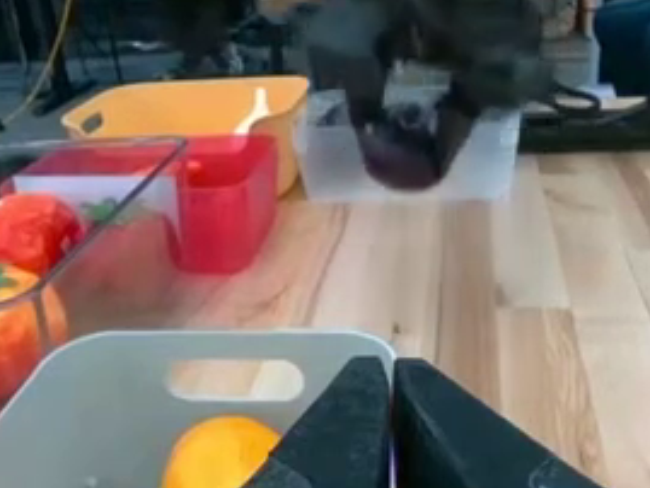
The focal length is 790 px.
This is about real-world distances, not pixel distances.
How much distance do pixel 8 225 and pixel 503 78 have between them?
31.0 centimetres

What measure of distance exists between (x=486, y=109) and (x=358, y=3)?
10.5 centimetres

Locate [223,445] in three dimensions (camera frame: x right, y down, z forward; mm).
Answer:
(-37, 74, 283)

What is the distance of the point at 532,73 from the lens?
0.452 m

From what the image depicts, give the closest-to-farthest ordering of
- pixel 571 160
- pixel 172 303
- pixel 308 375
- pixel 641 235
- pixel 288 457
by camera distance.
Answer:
pixel 288 457 → pixel 308 375 → pixel 172 303 → pixel 641 235 → pixel 571 160

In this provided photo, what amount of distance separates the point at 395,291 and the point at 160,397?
21.9 cm

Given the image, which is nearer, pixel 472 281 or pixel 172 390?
pixel 172 390

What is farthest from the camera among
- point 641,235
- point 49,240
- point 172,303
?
point 641,235

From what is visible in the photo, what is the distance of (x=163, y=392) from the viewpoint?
12.76 inches

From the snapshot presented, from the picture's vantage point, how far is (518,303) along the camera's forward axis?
0.482m

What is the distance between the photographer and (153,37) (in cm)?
387.7

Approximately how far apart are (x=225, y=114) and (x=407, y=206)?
226 mm

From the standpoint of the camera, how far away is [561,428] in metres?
0.369

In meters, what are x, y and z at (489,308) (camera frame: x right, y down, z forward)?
(0.100, 0.039, 0.479)

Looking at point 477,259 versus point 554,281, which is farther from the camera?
point 477,259

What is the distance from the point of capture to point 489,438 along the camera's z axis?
0.260 ft

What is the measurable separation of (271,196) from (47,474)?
34.9 cm

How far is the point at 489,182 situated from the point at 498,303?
0.178 m

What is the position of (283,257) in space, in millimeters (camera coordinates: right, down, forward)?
(-30, 10, 569)

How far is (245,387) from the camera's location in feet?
1.092

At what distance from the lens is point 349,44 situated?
426 millimetres

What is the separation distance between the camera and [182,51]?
3.919m

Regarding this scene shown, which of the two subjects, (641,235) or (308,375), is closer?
(308,375)
